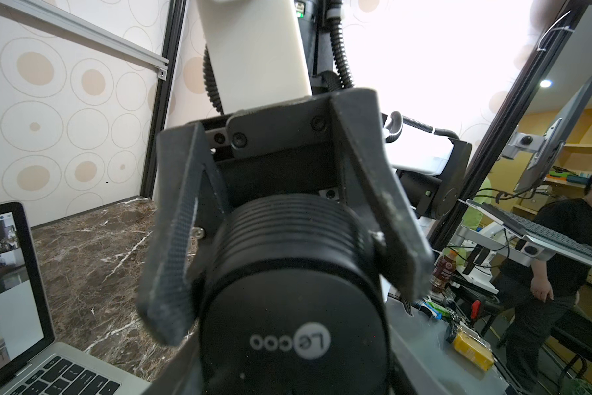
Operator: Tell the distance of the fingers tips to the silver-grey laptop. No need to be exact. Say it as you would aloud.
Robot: Four hundred twenty-six millimetres
